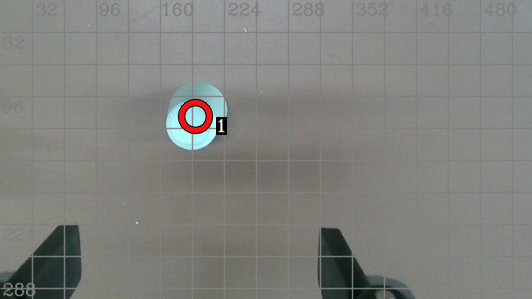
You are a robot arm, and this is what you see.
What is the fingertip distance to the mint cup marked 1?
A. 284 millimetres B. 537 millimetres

A.

